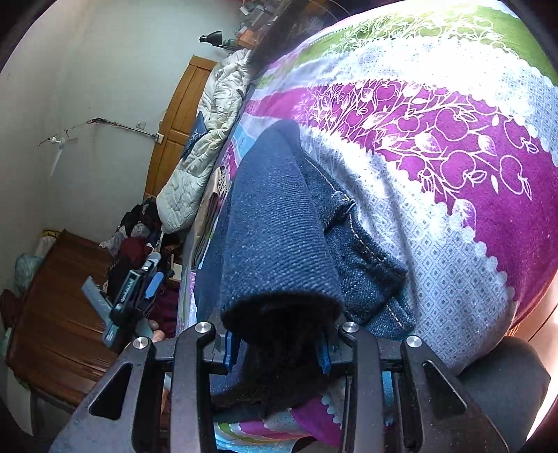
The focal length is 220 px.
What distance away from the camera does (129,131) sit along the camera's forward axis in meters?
1.488

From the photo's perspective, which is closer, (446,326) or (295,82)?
(446,326)

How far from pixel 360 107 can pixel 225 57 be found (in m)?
1.956

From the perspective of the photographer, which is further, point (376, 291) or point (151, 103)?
point (151, 103)

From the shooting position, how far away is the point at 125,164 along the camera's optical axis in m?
1.642

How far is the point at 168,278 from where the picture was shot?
4.997 ft

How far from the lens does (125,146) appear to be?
155.0 cm

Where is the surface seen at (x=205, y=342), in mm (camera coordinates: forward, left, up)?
(75, 29, -46)

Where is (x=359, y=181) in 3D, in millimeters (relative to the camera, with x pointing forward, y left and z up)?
(126, -53, 32)

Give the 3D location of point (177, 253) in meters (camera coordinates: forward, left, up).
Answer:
(1.682, 0.851, -0.198)

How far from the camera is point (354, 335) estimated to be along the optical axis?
7.3 cm

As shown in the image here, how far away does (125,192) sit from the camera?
1.791 m

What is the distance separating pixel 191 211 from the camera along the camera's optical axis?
1.433 metres

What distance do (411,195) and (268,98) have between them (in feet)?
1.678

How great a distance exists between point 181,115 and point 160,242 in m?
1.147

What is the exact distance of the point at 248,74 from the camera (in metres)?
1.046

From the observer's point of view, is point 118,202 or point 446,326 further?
point 118,202

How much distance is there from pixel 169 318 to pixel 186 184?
0.995 m

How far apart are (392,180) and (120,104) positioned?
2236 mm

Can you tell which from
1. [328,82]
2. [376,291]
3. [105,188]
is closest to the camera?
[376,291]

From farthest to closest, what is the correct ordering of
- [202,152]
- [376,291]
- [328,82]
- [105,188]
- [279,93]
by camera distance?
1. [105,188]
2. [202,152]
3. [279,93]
4. [328,82]
5. [376,291]

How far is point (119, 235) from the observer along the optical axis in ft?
5.690

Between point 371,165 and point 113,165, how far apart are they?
2.326m
